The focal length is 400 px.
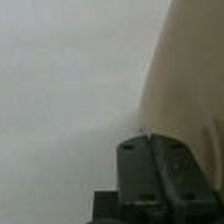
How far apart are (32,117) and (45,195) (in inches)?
1.21

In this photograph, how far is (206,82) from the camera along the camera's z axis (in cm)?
9.1

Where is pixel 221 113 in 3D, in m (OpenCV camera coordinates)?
(0.024, 0.000, 0.090)

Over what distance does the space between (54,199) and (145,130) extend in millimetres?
41

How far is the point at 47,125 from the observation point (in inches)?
5.78

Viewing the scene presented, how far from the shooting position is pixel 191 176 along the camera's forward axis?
8.3cm

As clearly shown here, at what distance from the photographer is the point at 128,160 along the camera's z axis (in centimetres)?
9.5

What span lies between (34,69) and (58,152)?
3.8 centimetres

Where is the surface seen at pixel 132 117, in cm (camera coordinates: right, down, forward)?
(0.8, 0.2, 15.4)

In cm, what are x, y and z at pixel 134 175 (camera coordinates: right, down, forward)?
(0.5, 1.4, 8.8)

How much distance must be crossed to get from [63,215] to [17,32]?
0.265 ft

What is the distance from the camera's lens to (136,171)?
8.9 centimetres

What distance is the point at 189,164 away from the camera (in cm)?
8.9

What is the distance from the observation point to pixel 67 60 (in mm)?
165

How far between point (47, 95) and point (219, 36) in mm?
85

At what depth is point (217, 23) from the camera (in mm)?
84

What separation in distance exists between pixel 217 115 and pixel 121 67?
0.264ft

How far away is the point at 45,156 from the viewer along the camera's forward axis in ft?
0.459
